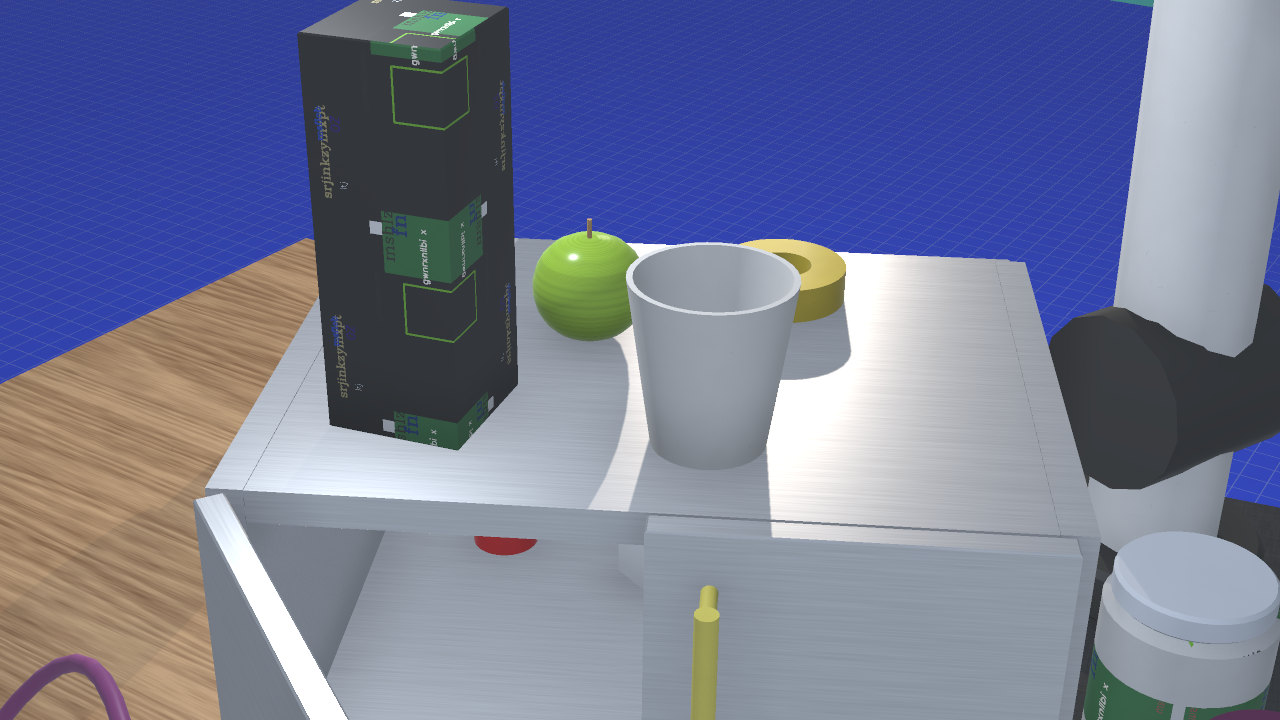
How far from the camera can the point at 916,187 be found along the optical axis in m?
3.99

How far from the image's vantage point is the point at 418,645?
96.0 centimetres

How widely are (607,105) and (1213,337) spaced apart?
362.2 centimetres

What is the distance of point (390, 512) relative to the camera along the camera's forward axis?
76.4 centimetres

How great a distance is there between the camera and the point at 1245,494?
9.180 ft

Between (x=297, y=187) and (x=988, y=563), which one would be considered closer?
(x=988, y=563)

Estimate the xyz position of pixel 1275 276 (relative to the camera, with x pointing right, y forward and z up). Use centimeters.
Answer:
(132.1, 356.5, 17.4)

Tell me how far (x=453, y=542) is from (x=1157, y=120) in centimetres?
47.9

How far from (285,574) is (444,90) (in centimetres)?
26.7

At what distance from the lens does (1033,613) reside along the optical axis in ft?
2.43

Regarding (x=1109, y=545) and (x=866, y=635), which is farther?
(x=1109, y=545)

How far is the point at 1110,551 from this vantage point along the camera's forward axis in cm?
102.0

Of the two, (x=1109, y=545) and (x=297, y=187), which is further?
(x=297, y=187)

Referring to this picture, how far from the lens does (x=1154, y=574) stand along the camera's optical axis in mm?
867

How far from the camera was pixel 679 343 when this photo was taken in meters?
0.75

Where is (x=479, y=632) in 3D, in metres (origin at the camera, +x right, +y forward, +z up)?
(-0.091, 0.972, -0.154)

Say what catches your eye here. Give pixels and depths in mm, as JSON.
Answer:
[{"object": "jar", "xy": [1183, 631], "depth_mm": 838}]

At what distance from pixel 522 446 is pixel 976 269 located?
323 mm
